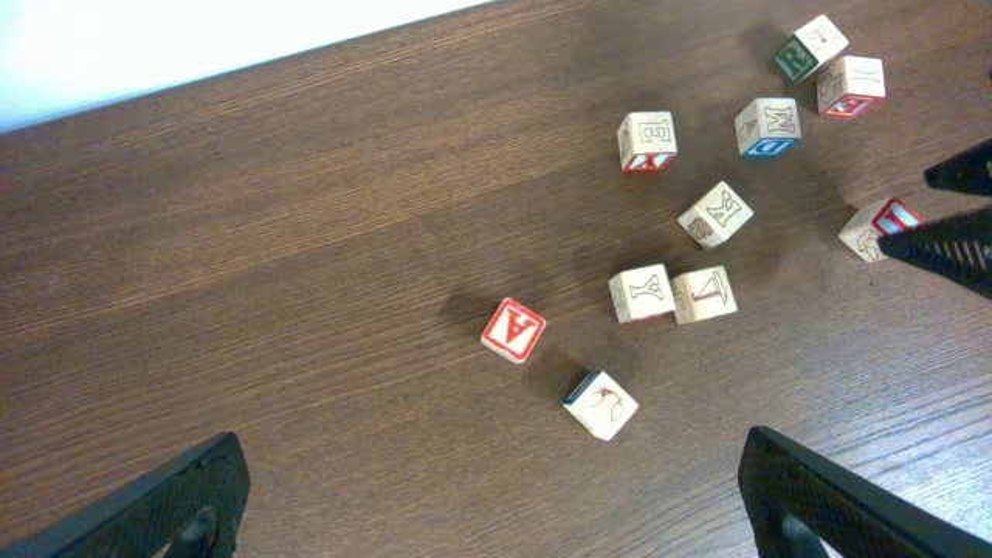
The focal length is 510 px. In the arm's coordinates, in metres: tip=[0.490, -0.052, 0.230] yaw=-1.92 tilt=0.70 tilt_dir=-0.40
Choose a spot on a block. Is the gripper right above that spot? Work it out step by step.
Block: pixel (600, 405)
Spot straight below the gripper: (479, 419)
Gap right in the picture ≈ 0.072 m
Gap up in the picture ≈ 0.009 m
Picture right, in the arm's axes = (cos(yaw), sin(yaw)) = (cos(-1.92), sin(-1.92)) = (-0.342, -0.940)
Picture up, in the arm's axes = (-sin(yaw), cos(yaw)) = (0.940, -0.342)
Move = gap right × picture right + gap up × picture up = 0.072 × (-0.342, -0.940) + 0.009 × (0.940, -0.342) = (-0.016, -0.071) m
Goal = tip + move = (0.490, -0.052) + (-0.016, -0.071) = (0.474, -0.123) m
Length of the move = √((-0.016)² + (-0.071)²) = 0.073 m
Lined up (within 0.02 m)? 0.073 ≥ 0.02, so no
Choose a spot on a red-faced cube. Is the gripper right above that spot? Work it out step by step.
Red-faced cube: pixel (515, 327)
Spot straight below the gripper: (479, 419)
Gap right in the picture ≈ 0.020 m
Gap up in the picture ≈ 0.055 m
Picture right, in the arm's axes = (cos(yaw), sin(yaw)) = (cos(-1.92), sin(-1.92)) = (-0.342, -0.940)
Picture up, in the arm's axes = (-sin(yaw), cos(yaw)) = (0.940, -0.342)
Move = gap right × picture right + gap up × picture up = 0.020 × (-0.342, -0.940) + 0.055 × (0.940, -0.342) = (0.045, -0.038) m
Goal = tip + move = (0.490, -0.052) + (0.045, -0.038) = (0.535, -0.090) m
Length of the move = √(0.045² + (-0.038)²) = 0.059 m
Lined up (within 0.02 m)? 0.059 ≥ 0.02, so no
